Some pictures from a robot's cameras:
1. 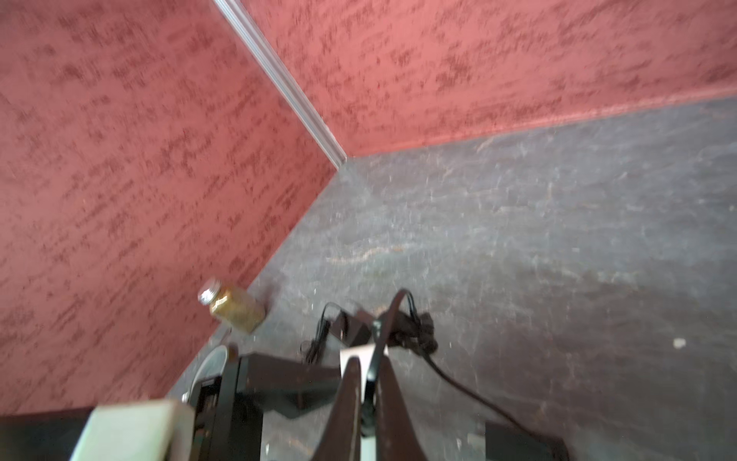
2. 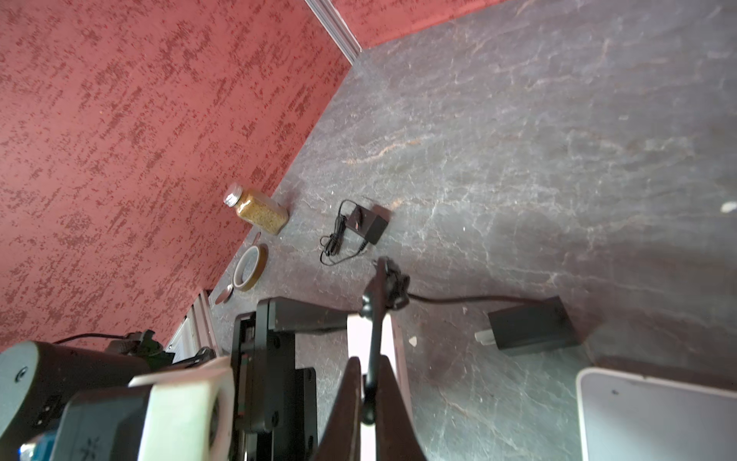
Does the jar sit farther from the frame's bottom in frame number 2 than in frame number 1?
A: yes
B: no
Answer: A
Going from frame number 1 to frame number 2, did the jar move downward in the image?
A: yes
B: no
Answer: B
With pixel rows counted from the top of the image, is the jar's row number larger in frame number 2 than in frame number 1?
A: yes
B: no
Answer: B
